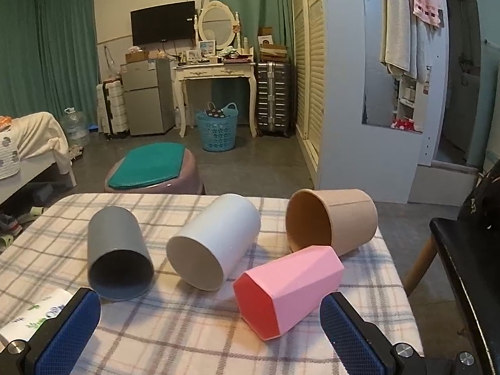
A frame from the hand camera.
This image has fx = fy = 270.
Which side of the brown cup at x=341, y=219, left or right from the camera's view, can a gripper come in from sideways with no risk of bumping the white cup at x=205, y=251? right
If the image were rotated by 180 degrees, would the grey cylindrical cup at x=119, y=264 lie to the left or right of the pink hexagonal cup at x=277, y=293? right
Which side of the white cup at x=205, y=251, right or left, should a spoon go if it must sit between the white cup at x=205, y=251 and the grey cylindrical cup at x=119, y=264 in the picture? left
